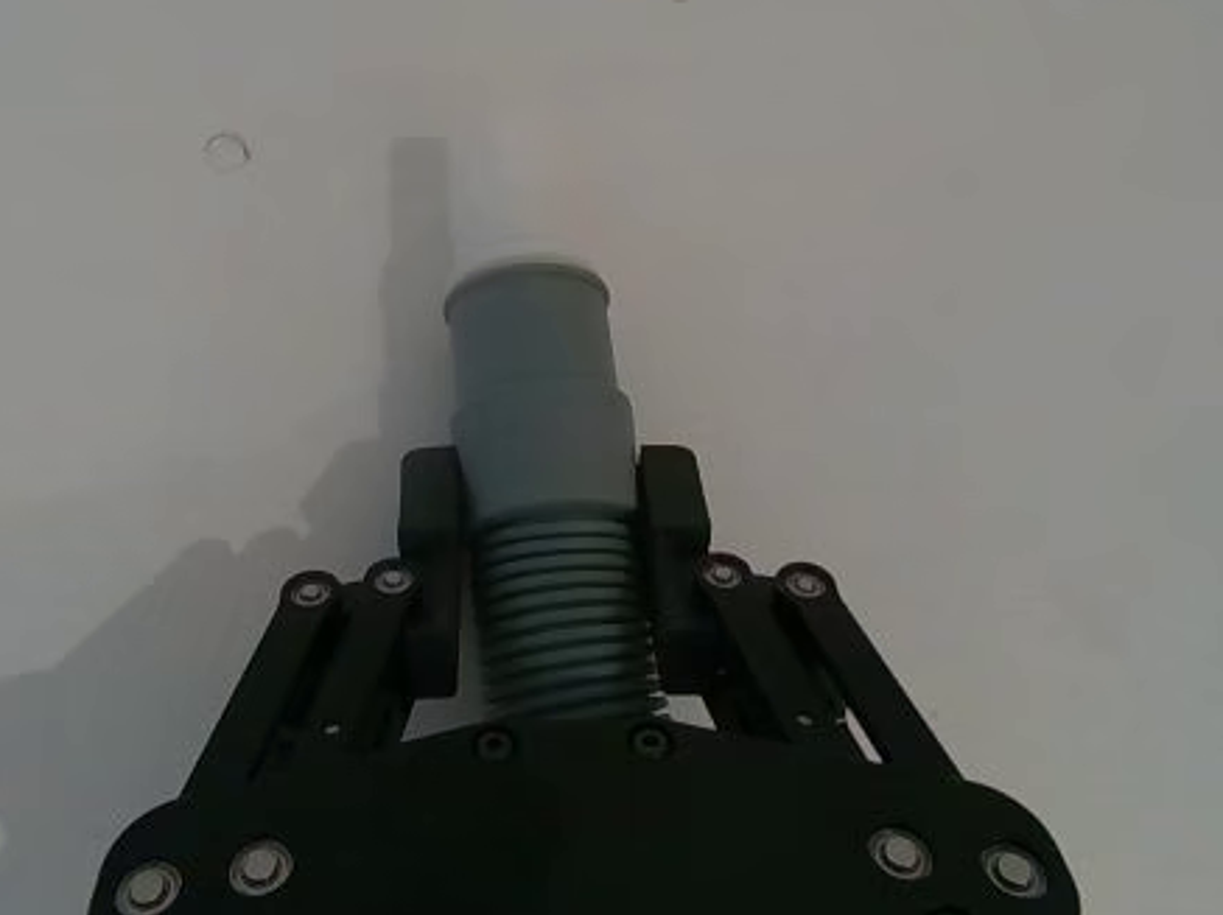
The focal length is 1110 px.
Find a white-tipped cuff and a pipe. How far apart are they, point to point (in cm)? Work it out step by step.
White-tipped cuff: at (535, 356), depth ≈ 16.7 cm
Pipe: at (558, 630), depth ≈ 15.1 cm
Offset across the image ≈ 3.8 cm
Depth offset = 16.7 - 15.1 = 1.6 cm
Total distance = √(offset across the image² + depth offset²) = √(3.8² + 1.6²) = 4.1 cm
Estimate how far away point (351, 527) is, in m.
0.173
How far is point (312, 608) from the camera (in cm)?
14.5
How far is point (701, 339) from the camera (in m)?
0.198
